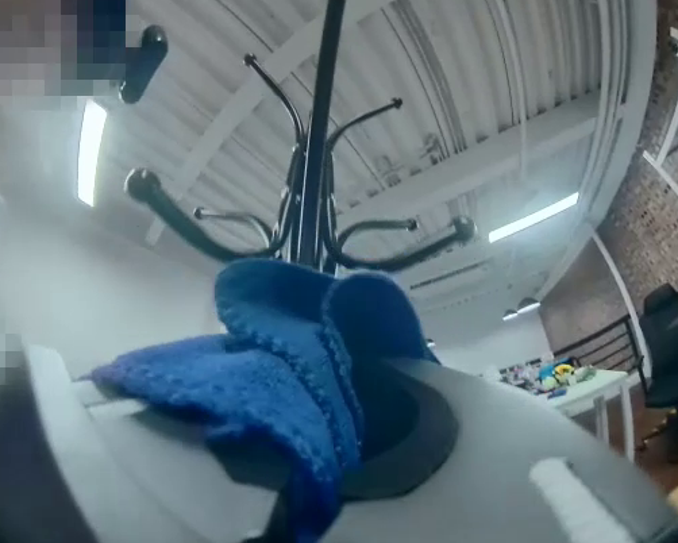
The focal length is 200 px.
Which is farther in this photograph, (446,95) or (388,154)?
(388,154)

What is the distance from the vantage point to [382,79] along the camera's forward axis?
108.4 cm

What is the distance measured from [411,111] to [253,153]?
4.758ft

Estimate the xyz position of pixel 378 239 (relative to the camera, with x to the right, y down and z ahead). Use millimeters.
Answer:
(586, -459, 2924)

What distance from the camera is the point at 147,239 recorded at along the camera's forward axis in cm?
210.0

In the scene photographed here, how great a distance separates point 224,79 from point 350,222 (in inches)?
71.55

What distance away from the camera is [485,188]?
6.618ft

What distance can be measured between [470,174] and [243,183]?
2.244 metres

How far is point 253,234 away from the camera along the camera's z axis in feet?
8.820

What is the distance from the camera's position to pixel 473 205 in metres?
2.306

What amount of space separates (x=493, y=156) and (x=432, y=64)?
983mm

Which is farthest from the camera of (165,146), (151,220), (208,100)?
(151,220)

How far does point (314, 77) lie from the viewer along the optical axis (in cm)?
106.7

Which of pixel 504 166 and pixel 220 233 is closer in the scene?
pixel 504 166

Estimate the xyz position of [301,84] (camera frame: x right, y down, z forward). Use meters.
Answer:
(-0.276, -1.353, 1.106)

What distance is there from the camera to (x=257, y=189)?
1995 millimetres

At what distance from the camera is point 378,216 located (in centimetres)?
203.9
